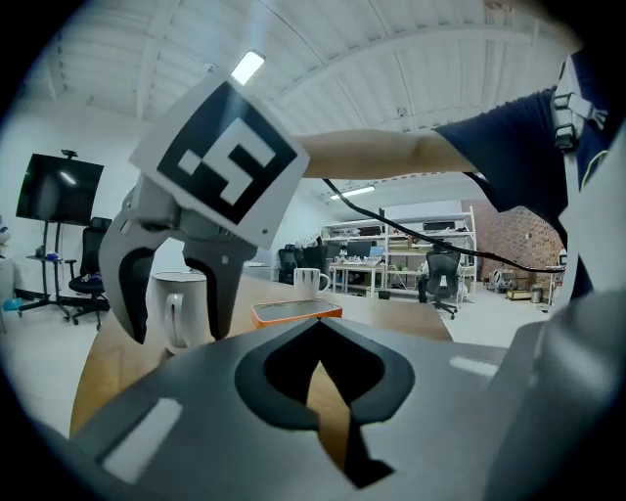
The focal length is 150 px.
(1) I want to know how far the orange-rimmed flat tray at (x=296, y=311) is from the camera.
Solution: 0.290 m
(2) Which one's nearer, point (x=444, y=181) or point (x=272, y=168)?
Solution: point (x=272, y=168)
(3) Identify whichever of point (x=435, y=178) and point (x=273, y=172) lies farther from the camera.
Solution: point (x=435, y=178)
(4) If I'm looking through this camera, how far away is point (x=274, y=156)?
Solution: 0.095 m
(5) Depth estimate for point (x=267, y=273), please.
Solution: 2.416 m
(6) How far does the camera sit from point (x=242, y=326)?
Solution: 0.246 m
